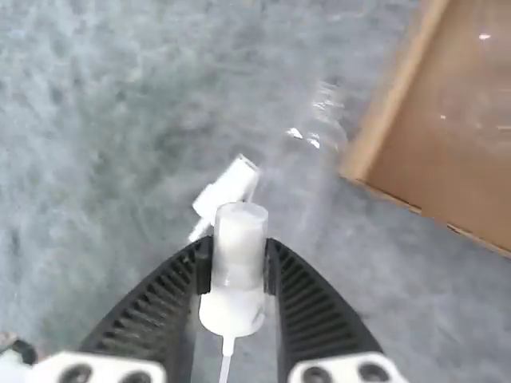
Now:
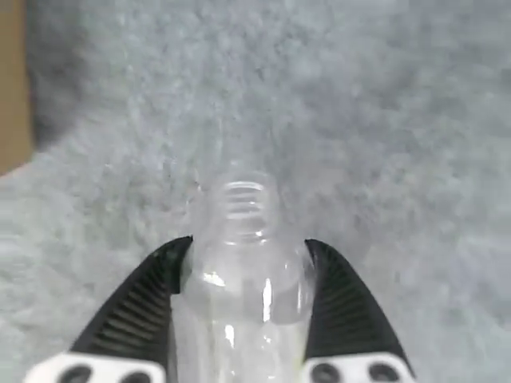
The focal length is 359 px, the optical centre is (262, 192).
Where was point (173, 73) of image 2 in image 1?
out of view
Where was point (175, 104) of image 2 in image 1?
out of view
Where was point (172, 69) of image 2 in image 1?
out of view
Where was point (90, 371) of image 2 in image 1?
on the gripper
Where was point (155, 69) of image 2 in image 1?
out of view
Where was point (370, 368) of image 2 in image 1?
on the gripper
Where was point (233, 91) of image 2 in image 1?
out of view
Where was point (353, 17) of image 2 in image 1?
out of view
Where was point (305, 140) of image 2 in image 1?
out of view
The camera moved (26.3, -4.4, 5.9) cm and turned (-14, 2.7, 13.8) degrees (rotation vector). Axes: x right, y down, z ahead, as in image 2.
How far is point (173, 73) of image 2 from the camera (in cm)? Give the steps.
In image 1: out of view, so can't triangulate
Depth by eye ≈ 14.0 cm
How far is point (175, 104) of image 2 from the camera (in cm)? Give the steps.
In image 1: out of view, so can't triangulate
Depth by eye ≈ 14.4 cm
